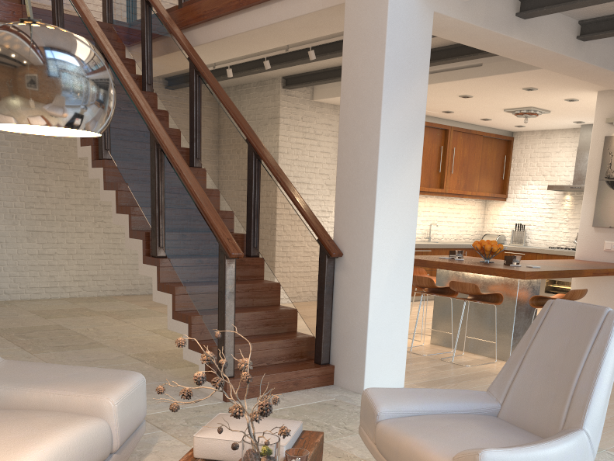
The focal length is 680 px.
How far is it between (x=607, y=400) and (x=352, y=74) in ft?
10.3

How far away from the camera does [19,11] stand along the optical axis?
766cm

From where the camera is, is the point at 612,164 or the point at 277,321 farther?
the point at 612,164

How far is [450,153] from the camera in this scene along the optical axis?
36.8 ft

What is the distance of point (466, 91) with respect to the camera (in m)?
8.63

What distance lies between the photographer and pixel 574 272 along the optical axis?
637 cm

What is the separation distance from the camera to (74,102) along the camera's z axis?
1.53 m

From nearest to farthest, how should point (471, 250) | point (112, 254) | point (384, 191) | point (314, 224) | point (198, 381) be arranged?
point (198, 381)
point (384, 191)
point (314, 224)
point (112, 254)
point (471, 250)

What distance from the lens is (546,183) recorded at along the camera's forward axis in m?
11.7

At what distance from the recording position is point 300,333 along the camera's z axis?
5.57 m

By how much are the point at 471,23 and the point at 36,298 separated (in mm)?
6611

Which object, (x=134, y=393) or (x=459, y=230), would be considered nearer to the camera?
(x=134, y=393)

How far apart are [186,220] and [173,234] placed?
0.24 meters

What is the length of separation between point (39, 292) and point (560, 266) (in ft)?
21.8

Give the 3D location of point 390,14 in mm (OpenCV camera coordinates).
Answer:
(565, -1406, 4937)

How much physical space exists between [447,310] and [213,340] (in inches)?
115

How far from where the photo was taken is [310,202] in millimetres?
10086

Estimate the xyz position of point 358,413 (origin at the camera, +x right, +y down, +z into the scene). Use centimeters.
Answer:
(35, 124, 451)

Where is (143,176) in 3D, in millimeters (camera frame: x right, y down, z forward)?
(-1303, -412, 5686)

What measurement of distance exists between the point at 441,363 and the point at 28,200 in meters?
5.90

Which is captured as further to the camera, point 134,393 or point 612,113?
point 612,113

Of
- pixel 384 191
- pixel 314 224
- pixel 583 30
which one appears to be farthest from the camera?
pixel 583 30

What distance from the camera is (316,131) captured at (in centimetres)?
1009
